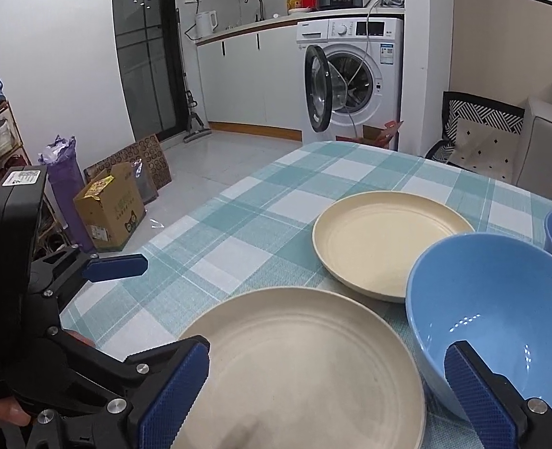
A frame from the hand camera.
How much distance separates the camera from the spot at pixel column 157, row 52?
Approx. 6.7 feet
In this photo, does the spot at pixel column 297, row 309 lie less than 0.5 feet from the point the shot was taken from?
No
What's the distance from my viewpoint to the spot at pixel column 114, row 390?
Approx. 0.4 feet
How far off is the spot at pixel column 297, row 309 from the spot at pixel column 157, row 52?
Approx. 8.5 feet
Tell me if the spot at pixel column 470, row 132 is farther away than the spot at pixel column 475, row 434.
Yes
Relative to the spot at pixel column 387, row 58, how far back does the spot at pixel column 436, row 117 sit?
Approx. 0.8 feet
